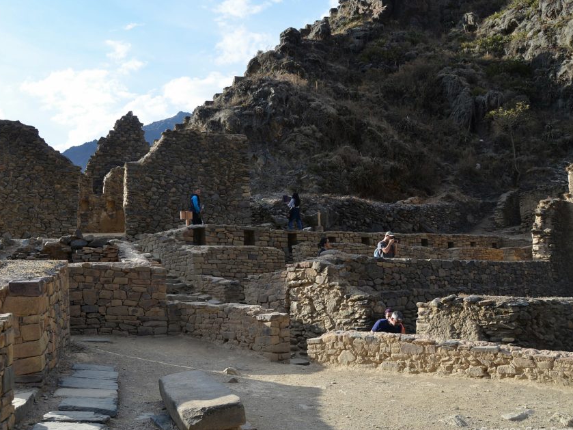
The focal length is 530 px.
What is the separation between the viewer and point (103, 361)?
24.1 feet

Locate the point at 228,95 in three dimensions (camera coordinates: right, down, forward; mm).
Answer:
(-3951, -8129, 35614)

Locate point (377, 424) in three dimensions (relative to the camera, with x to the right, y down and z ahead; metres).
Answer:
(0.91, 2.10, 5.36)

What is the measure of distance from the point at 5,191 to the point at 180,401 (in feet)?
46.4

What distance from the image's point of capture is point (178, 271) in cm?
1334

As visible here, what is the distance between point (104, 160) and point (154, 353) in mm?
16044

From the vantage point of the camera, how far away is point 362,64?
49.4 metres

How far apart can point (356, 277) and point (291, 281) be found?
1420 millimetres

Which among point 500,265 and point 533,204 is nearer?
point 500,265

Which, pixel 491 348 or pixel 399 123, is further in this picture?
pixel 399 123

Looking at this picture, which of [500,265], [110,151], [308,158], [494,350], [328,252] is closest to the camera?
[494,350]

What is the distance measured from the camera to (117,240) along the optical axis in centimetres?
1587

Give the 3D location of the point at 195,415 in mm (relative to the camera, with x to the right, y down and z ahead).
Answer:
(-791, 1741, 4575)

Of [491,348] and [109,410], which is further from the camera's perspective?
[491,348]

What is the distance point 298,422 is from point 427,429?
1.27 m

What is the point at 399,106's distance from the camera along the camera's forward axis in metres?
44.6

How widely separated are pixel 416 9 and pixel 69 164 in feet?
163

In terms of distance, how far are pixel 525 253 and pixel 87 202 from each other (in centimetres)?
1724

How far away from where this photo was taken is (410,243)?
1887cm

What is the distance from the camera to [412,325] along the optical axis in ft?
39.2

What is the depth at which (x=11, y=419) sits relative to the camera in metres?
4.14

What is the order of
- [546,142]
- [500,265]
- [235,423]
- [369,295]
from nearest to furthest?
[235,423], [369,295], [500,265], [546,142]

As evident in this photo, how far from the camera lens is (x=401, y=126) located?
41.0m
